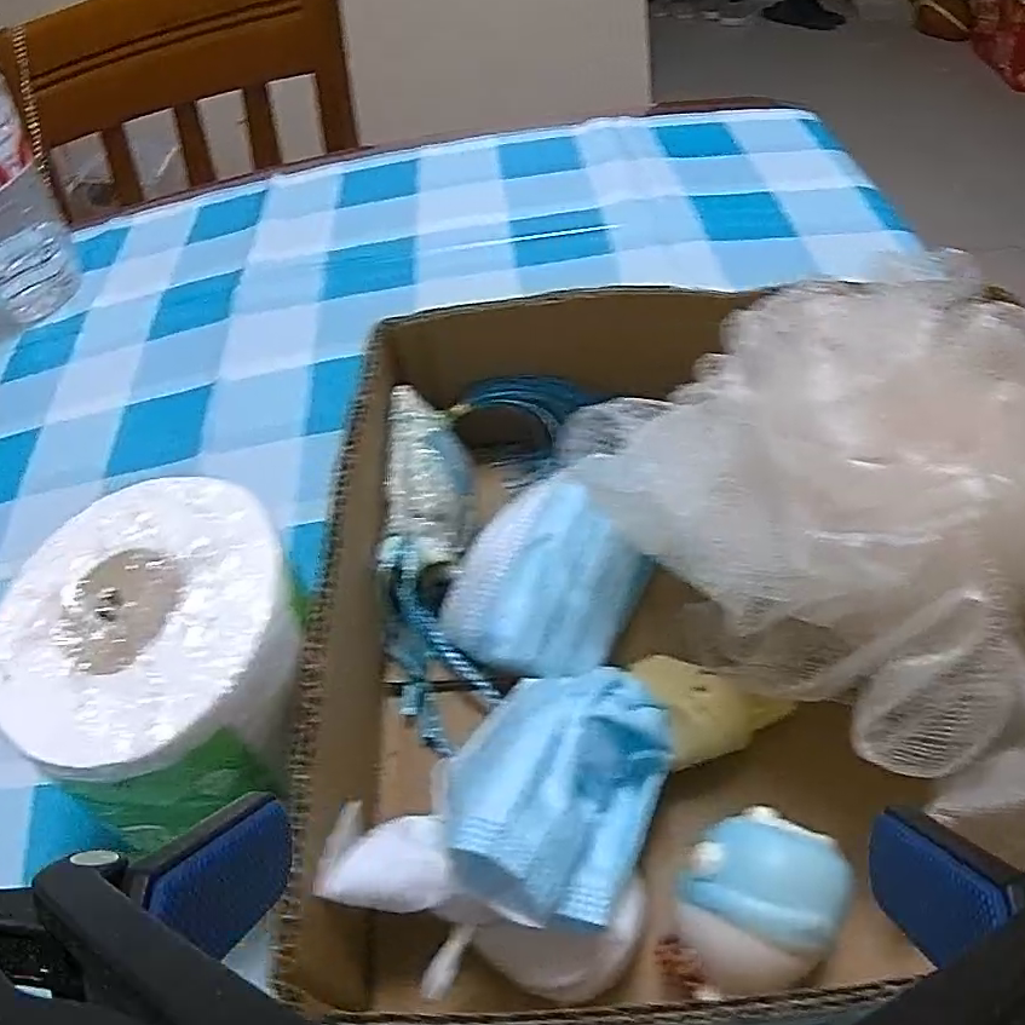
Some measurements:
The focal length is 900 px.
(1) Does the blue face mask near 551,793 stretch wider than 20mm? Yes or no?
Solution: Yes.
